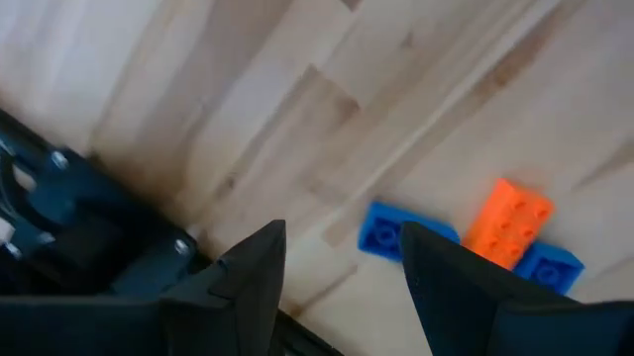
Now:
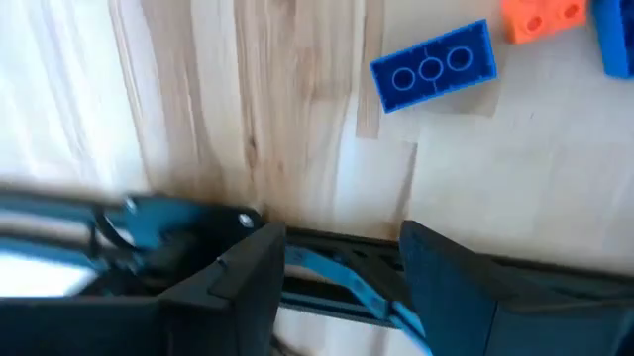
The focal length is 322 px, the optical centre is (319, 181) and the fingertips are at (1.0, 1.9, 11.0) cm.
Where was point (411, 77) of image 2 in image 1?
[391, 237]
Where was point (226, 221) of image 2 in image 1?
[158, 230]
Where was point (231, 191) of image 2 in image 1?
[178, 203]
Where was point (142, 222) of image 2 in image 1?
[61, 182]
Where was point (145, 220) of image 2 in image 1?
[66, 182]
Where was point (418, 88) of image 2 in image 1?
[390, 248]
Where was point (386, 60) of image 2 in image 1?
[385, 217]
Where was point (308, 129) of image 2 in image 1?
[288, 205]
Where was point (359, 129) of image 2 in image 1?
[326, 232]
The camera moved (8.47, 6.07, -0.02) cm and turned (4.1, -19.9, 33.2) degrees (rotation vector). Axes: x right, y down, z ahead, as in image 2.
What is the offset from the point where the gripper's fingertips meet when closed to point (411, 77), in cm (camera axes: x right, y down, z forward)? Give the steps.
Match in image 1: (391, 237)
Lens distortion: small
Corrected for the turn = (391, 237) rotated by (-4.1, 19.9, -33.2) degrees = (551, 178)
Disparity in x = 551 - 411 = 140 px
Pixels from centre = 551 - 319 = 232 px
Depth = (focal length * move right - pixels from centre * move ahead) / disparity = (322 * 8.47 - 232 * (-0.02)) / 140 = (2727.34 - (-4.64)) / 140 = 2731.98 / 140 = 19.5 cm
Right of the camera = (x - centre x) * depth / focal length = (411 - 319) * 19.5 / 322 = 5.6 cm
Down from the camera = (y - centre y) * depth / focal length = (77 - 181) * 19.5 / 322 = -6.3 cm
From the fingertips = (right, down, depth) - fingertips = (5.6, -6.3, 19.5) - (1.0, 1.9, 11.0) = (4.6, -8.2, 8.5) cm
Between the fingers? no
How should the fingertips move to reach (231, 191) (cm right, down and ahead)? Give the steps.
Match in image 1: (178, 203)
Lens distortion: small
Corrected for the turn = (178, 203) rotated by (-4.1, 19.9, -33.2) degrees = (330, 262)
Disparity in x = 330 - 231 = 99 px
Pixels from centre = 330 - 319 = 11 px
Depth = (focal length * move right - pixels from centre * move ahead) / disparity = (322 * 8.47 - 11 * (-0.02)) / 99 = (2727.34 - (-0.22)) / 99 = 2727.56 / 99 = 27.6 cm
Right of the camera = (x - centre x) * depth / focal length = (231 - 319) * 27.6 / 322 = -7.5 cm
Down from the camera = (y - centre y) * depth / focal length = (191 - 181) * 27.6 / 322 = 0.9 cm
From the fingertips = (right, down, depth) - fingertips = (-7.5, 0.9, 27.6) - (1.0, 1.9, 11.0) = (-8.5, -1.0, 16.6) cm
Between the fingers? no
